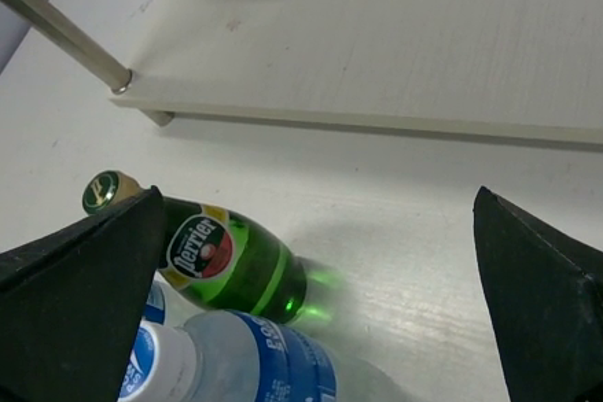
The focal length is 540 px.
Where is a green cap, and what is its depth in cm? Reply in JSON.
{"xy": [111, 187], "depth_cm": 27.9}
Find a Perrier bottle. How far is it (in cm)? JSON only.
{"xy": [221, 259], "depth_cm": 32.7}
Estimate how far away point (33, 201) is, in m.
0.613
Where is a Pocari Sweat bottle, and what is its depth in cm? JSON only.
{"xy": [236, 390], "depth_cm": 21.2}
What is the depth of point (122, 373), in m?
0.123
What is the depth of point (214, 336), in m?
0.219
